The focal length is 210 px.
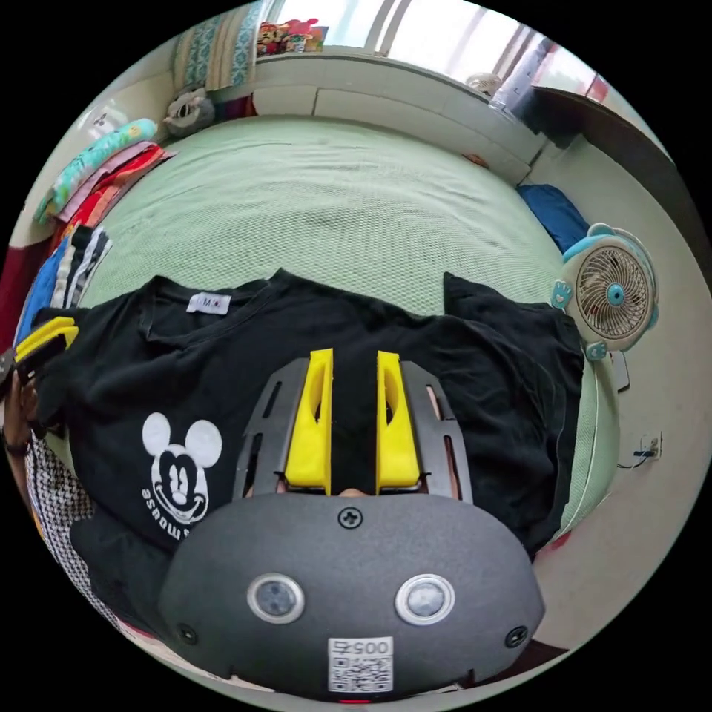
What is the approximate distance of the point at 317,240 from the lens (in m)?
0.258

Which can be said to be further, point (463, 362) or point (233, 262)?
point (233, 262)

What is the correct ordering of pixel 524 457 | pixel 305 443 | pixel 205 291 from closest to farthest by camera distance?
pixel 305 443 < pixel 524 457 < pixel 205 291

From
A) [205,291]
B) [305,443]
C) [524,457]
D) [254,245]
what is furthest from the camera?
[254,245]

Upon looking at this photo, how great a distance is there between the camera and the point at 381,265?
25.6 cm

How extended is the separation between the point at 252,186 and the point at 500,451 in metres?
0.543

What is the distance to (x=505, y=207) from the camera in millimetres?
491

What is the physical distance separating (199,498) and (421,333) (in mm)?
282

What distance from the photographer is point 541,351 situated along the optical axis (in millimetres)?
190

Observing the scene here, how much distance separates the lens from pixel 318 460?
0.210 ft

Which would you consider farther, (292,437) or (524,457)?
(524,457)

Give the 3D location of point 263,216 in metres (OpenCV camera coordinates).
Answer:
(-0.146, -0.221, 0.256)

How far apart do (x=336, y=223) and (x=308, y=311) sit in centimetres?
16.5

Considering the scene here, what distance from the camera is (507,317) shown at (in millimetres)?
191

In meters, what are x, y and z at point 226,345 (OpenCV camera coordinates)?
(-0.135, -0.015, 0.187)

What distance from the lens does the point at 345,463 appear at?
0.569 feet

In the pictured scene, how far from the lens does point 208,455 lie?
157 millimetres

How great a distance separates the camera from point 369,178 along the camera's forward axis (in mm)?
357

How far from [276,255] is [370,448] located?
25.2cm

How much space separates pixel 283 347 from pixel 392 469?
171 millimetres

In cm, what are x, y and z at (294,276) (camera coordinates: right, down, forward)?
(-7.4, -9.8, 22.4)

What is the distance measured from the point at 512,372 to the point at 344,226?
0.957ft

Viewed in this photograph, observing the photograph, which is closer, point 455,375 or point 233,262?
point 455,375
